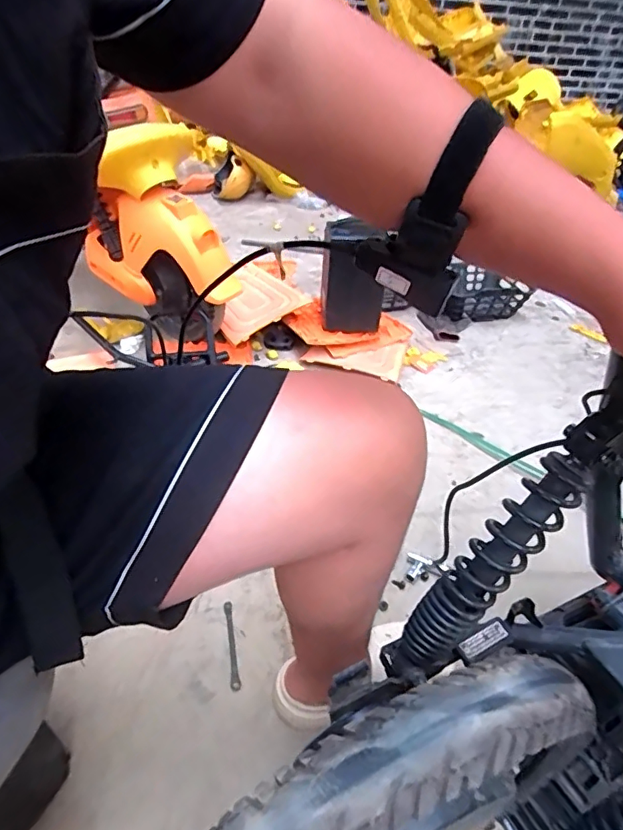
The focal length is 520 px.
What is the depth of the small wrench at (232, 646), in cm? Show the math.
Edge pixels: (228, 601), (236, 692)
Physical size across the line of sight ≈ 14.1 cm
Size in the image = √((236 − 228)² + (692 − 601)²) = 91 px
Distance = focal length × physical size / size in the image = 520 × 14.1 / 91 = 80.6 cm
